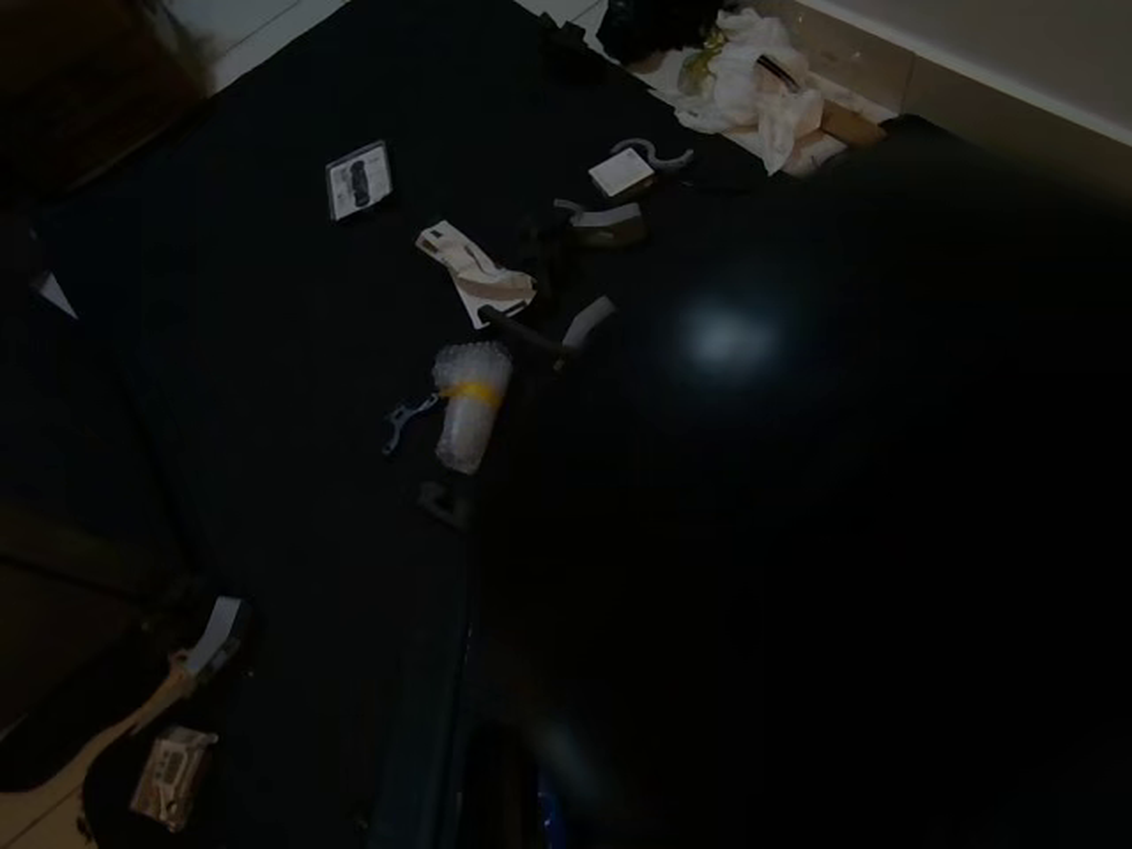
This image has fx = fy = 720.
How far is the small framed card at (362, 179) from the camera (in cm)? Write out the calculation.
Actual span ≈ 10.6 cm
Edges: (328, 196), (390, 166)
Span in the image = √((390 - 328)² + (196 - 166)²) = 69 px
Depth = focal length · actual span / span in the image = 720 · 10.6 / 69 = 110.6 cm
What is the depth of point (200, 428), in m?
0.957
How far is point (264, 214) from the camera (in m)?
1.123
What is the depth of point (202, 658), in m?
0.779
